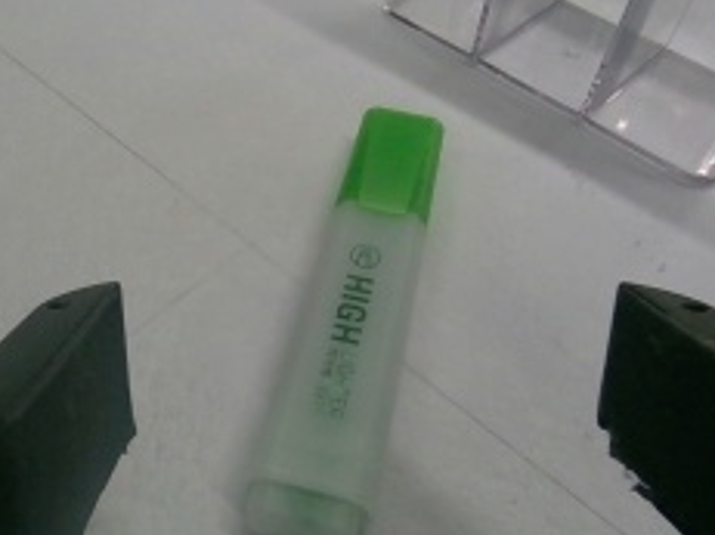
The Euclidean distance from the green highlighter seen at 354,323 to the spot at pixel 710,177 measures 0.128 m.
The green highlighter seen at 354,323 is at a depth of 0.147 m.
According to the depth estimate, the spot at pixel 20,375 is 0.069 m from the camera.
